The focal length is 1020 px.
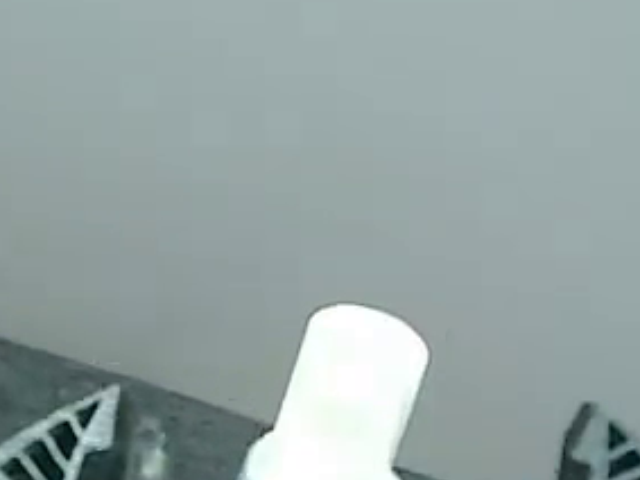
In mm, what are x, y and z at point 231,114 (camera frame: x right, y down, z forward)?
(-29, -41, 328)

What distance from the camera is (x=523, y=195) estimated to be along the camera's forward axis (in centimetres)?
32.9

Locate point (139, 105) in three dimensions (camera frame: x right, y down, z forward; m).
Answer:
(-0.059, -0.044, 0.330)

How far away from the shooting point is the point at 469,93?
31.8 cm

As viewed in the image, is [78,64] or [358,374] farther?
[78,64]

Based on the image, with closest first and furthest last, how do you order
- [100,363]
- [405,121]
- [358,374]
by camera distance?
[358,374] < [405,121] < [100,363]

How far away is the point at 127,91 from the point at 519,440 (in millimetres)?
179

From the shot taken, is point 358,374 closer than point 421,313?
Yes

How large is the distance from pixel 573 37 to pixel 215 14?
0.107 m

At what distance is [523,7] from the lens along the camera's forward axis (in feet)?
1.005

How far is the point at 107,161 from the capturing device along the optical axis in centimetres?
33.9

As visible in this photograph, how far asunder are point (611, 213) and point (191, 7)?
5.75 inches

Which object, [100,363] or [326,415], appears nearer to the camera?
[326,415]

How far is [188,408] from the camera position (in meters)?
0.362

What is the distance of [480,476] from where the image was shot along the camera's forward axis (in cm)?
37.0

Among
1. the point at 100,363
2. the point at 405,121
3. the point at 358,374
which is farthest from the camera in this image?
the point at 100,363

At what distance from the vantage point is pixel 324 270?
13.65 inches

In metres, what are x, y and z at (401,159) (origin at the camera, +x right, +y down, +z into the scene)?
(0.026, -0.026, 0.329)

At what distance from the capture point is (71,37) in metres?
0.324

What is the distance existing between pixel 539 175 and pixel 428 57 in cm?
5.1

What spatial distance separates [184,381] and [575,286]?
13.9cm

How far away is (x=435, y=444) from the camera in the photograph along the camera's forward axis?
36.7 centimetres

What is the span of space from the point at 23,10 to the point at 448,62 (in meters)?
0.136
